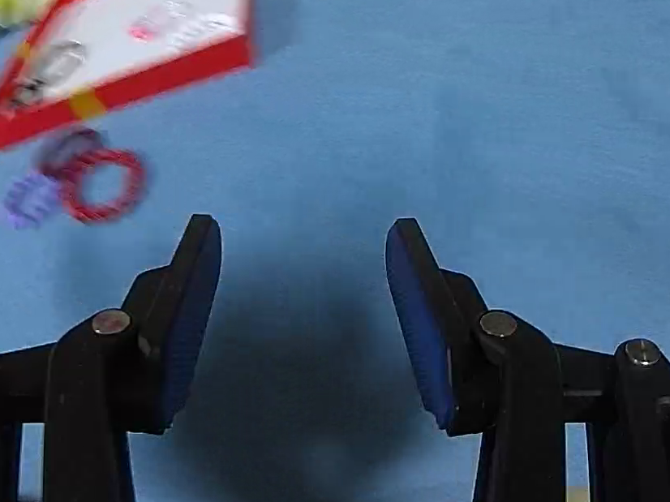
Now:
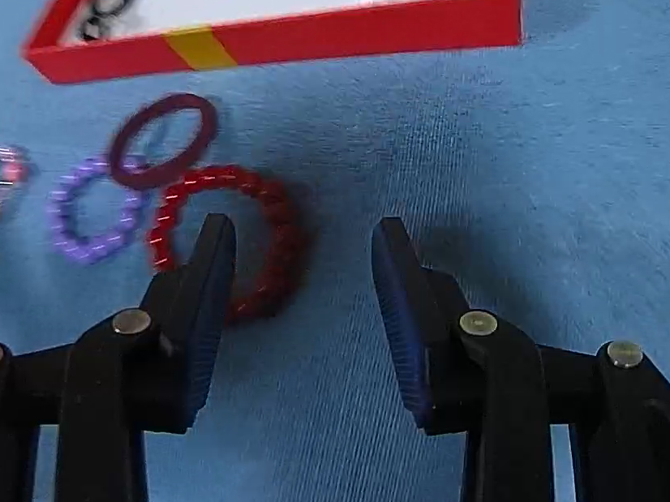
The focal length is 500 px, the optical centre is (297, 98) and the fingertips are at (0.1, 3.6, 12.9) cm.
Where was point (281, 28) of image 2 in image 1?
[128, 80]
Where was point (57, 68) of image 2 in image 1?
out of view
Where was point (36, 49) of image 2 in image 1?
out of view
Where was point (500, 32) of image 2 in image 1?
[237, 59]
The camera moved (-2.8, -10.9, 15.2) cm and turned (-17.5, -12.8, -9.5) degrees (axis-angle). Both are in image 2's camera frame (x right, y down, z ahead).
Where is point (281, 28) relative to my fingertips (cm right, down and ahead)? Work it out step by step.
Same point in image 1: (128, 80)
Lens distortion: small
Corrected for the turn = (128, 80) rotated by (17.5, 12.8, 9.5) degrees = (257, -94)
Disparity in y = -94 − 28 = -122 px
Pixels from centre = -94 − 98 = -192 px
Depth = (focal length × move down − pixels from centre × move ahead) ÷ disparity = (500 × (-10.9) − (-192) × 15.2) ÷ (-122) = (-5450 − (-2918.4)) ÷ (-122) = -2531.6 ÷ (-122) = 20.8 cm
Right of the camera = (x − centre x) × depth ÷ focal length = (281 − 297) × 20.8 ÷ 500 = -0.7 cm
Down from the camera = (y − centre y) × depth ÷ focal length = (28 − 98) × 20.8 ÷ 500 = -2.9 cm
Offset = (right, down, depth) − fingertips = (-0.7, -2.9, 20.8) − (0.1, 3.6, 12.9) = (-0.8, -6.5, 7.9) cm
Between the fingers? no
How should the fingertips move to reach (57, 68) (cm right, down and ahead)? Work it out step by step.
Same point in image 1: out of view, so can't triangulate
Depth ≈ 26.5 cm
Right of the camera ≈ -13.9 cm
Down from the camera ≈ -1.7 cm
Offset = (right, down, depth) − fingertips = (-13.9, -1.7, 26.5) − (0.1, 3.6, 12.9) = (-14.0, -5.3, 13.6) cm
Between the fingers? no
